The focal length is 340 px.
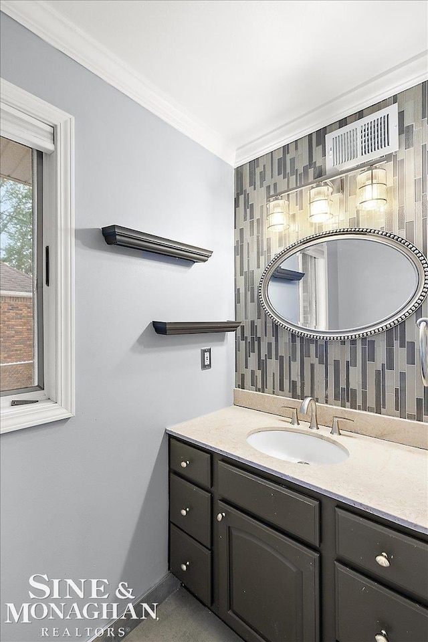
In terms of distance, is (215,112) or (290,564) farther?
(215,112)

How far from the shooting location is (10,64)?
1.15m

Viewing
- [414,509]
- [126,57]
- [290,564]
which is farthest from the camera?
[126,57]

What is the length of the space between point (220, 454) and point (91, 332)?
2.50ft

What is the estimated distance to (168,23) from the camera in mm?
1268

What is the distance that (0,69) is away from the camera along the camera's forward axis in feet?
3.68

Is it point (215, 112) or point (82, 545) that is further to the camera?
point (215, 112)

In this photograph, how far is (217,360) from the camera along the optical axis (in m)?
2.05

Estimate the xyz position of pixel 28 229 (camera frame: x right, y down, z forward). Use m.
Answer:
(-0.71, -0.35, 1.28)

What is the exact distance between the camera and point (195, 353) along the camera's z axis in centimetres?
190

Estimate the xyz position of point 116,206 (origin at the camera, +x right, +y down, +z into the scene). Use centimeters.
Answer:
(-43, -51, 149)

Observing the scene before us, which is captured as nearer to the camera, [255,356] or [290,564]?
[290,564]

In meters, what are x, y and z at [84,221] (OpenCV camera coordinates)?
(-0.53, -0.41, 1.37)

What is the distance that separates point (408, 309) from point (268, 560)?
118cm

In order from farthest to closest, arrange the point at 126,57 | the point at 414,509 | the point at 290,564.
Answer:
the point at 126,57
the point at 290,564
the point at 414,509

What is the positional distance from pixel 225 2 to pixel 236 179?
1.03 meters

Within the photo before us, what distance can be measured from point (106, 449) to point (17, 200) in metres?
1.05

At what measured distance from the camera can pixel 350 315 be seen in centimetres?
166

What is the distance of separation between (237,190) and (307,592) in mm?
2064

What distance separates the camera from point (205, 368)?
196 cm

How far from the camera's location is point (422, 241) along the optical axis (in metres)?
1.48

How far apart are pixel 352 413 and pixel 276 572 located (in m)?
0.77

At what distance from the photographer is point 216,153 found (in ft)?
6.68
